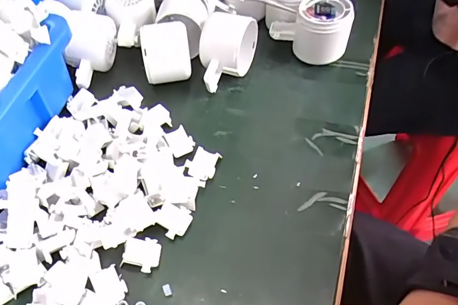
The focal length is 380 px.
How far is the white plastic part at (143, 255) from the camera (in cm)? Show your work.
Endpoints: (122, 255), (160, 255)
Physical span ≈ 3.2 cm
Apparent span = 160 − 122 = 38 px
Depth = focal length × physical span ÷ apparent span = 380 × 3.2 ÷ 38 = 32.0 cm
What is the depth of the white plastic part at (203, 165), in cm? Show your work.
Endpoints: (202, 147), (190, 176)
Physical span ≈ 2.9 cm
Apparent span = √((202 − 190)² + (176 − 147)²) = 31 px
Depth = focal length × physical span ÷ apparent span = 380 × 2.9 ÷ 31 = 35.5 cm
